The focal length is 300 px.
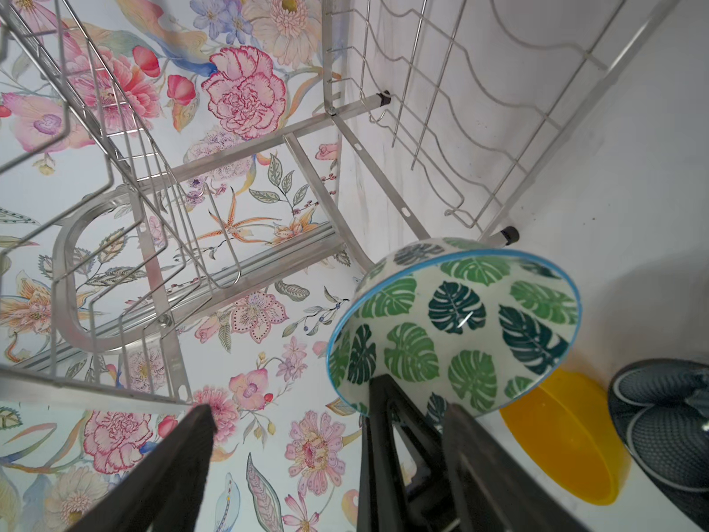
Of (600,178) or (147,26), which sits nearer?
(600,178)

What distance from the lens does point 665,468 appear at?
0.215 metres

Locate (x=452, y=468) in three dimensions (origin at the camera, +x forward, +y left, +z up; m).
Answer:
(0.095, -0.028, -0.056)

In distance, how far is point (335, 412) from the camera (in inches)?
28.49

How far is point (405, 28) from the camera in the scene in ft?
1.053

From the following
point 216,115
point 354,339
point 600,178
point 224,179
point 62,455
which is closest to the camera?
point 354,339

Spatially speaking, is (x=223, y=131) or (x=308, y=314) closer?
(x=223, y=131)

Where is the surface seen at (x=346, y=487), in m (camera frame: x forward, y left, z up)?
(0.668, 0.023, -0.450)

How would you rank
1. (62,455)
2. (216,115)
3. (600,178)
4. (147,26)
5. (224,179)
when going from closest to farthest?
(600,178)
(147,26)
(216,115)
(224,179)
(62,455)

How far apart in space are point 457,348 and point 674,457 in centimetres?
14.5

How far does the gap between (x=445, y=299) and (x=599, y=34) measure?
17.6 cm

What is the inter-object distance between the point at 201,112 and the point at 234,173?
0.457ft

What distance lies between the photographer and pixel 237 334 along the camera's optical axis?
0.767 meters

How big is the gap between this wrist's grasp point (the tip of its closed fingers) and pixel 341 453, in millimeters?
692

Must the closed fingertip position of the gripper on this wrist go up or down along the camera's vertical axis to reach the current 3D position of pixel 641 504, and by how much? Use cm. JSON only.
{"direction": "down", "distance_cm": 16.1}

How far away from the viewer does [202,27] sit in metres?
0.362

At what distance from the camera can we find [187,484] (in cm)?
7.8

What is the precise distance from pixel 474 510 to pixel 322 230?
32.60 inches

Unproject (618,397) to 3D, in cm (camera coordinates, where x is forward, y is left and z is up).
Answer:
(21.9, -17.1, -8.0)

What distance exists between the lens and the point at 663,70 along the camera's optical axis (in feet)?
0.583

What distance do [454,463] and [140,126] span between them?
529 millimetres

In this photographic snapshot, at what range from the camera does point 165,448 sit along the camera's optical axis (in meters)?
0.070

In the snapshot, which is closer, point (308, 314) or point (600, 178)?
point (600, 178)

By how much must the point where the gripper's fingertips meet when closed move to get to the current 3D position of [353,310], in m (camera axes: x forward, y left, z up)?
(0.051, -0.010, 0.026)

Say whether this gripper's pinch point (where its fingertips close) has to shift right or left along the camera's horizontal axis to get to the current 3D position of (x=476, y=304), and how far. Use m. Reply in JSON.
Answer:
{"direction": "right", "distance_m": 0.084}

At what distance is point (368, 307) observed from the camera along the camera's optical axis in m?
0.203

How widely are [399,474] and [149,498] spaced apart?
5.02 inches
